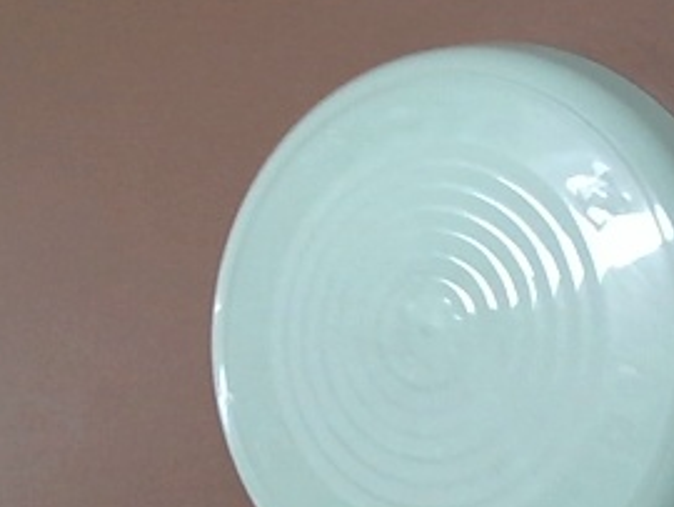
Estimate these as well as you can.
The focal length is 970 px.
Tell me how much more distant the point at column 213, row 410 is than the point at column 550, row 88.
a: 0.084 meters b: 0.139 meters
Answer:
a
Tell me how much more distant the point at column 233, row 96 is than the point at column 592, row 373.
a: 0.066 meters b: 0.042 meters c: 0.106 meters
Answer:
c
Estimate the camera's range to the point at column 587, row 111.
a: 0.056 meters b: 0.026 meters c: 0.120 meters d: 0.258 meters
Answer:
d
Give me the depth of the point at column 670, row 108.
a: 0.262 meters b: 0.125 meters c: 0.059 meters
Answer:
a
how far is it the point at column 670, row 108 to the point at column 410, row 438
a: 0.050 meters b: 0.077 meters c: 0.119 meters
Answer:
c
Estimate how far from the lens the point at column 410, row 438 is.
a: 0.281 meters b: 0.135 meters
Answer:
a
